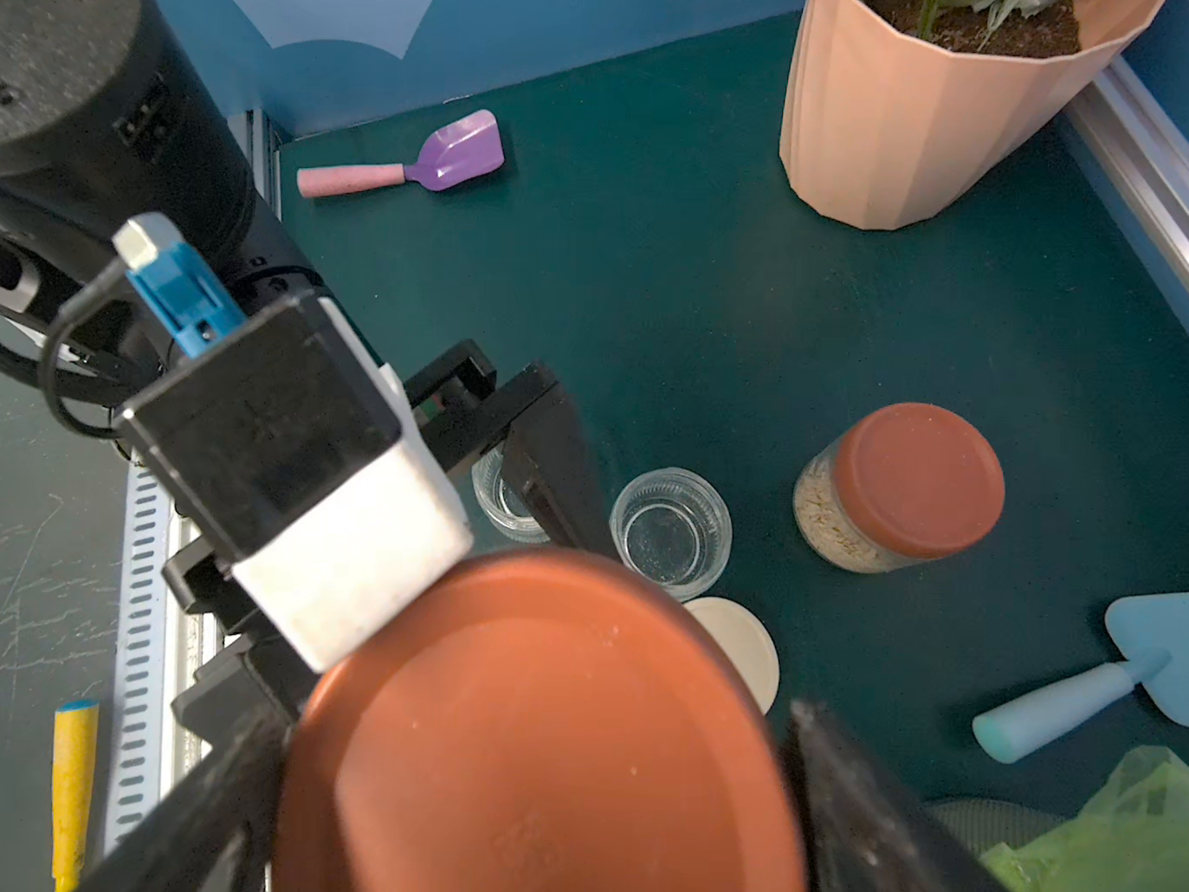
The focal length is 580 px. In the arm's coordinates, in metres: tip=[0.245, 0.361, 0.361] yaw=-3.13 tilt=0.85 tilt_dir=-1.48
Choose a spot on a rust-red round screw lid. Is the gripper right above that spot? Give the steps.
Rust-red round screw lid: at (520, 700)
Where the gripper would land: (519, 743)
Gap right in the image ~ 0.002 m
Gap up in the image ~ 0.007 m
Image right, in the arm's axes = (cos(yaw), sin(yaw)) = (cos(-3.13), sin(-3.13)) = (-1.000, -0.012)
Image up, in the arm's axes = (-sin(yaw), cos(yaw)) = (0.012, -1.000)
Move = gap right * image right + gap up * image up = 0.002 * (-1.000, -0.012) + 0.007 * (0.012, -1.000) = (-0.002, -0.007) m
Target = tip + move = (0.245, 0.361) + (-0.002, -0.007) = (0.243, 0.354) m
Length of the move = sqrt((-0.002)**2 + (-0.007)**2) = 0.007 m
Lined up (within 0.02 m)? 0.007 < 0.02, so yes
